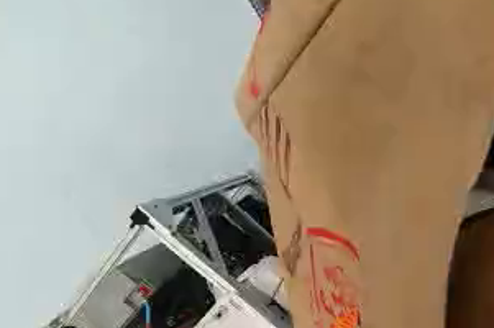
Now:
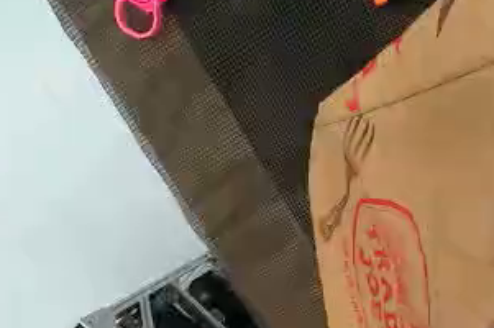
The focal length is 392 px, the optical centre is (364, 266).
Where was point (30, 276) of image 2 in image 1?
[60, 216]
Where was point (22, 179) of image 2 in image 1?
[44, 110]
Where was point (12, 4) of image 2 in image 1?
out of view
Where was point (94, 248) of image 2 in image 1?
[125, 181]
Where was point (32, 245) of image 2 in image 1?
[59, 182]
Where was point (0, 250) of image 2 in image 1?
[27, 190]
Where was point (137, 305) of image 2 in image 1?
[189, 206]
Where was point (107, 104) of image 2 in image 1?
[129, 16]
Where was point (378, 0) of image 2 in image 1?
out of view
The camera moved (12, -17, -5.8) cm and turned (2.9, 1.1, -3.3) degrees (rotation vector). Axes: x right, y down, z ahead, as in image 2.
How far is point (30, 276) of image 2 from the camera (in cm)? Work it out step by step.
Same point in image 1: (60, 216)
Lens distortion: too large to triangulate
Estimated depth ≈ 119.2 cm
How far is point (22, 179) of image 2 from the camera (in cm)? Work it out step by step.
Same point in image 1: (44, 110)
Lens distortion: too large to triangulate
Estimated depth ≈ 111.1 cm
